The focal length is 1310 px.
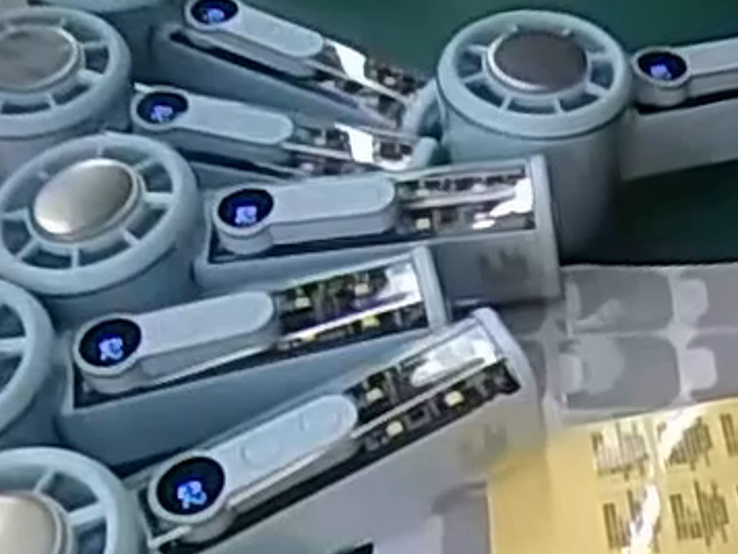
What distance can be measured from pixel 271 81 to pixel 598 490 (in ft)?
0.587

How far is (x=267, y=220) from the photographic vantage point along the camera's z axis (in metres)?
0.366

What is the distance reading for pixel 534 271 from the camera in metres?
0.368

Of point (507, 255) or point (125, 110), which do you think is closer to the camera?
point (507, 255)

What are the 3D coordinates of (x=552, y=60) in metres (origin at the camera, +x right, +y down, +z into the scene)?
(0.055, -0.064, 0.386)

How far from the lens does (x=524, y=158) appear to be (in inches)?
14.51

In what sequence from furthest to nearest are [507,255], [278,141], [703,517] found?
[278,141] > [507,255] > [703,517]

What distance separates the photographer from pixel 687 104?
1.310 feet

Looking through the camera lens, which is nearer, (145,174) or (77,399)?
(77,399)

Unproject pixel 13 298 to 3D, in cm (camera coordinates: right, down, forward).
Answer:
(-9.0, 0.5, 35.0)

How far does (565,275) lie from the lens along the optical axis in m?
0.389

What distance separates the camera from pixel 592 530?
1.073ft

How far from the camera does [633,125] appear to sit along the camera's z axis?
39.9 cm

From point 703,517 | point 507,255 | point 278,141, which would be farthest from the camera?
point 278,141

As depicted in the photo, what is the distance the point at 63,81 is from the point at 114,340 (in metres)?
0.101

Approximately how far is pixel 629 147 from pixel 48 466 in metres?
0.198

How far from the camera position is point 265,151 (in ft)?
1.327

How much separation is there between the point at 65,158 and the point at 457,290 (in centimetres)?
11.6

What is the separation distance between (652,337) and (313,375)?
0.329ft

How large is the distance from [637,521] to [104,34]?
22.5cm

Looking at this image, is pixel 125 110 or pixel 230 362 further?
pixel 125 110

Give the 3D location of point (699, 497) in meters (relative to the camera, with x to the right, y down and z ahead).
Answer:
(0.083, 0.056, 0.326)

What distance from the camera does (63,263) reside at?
0.361m
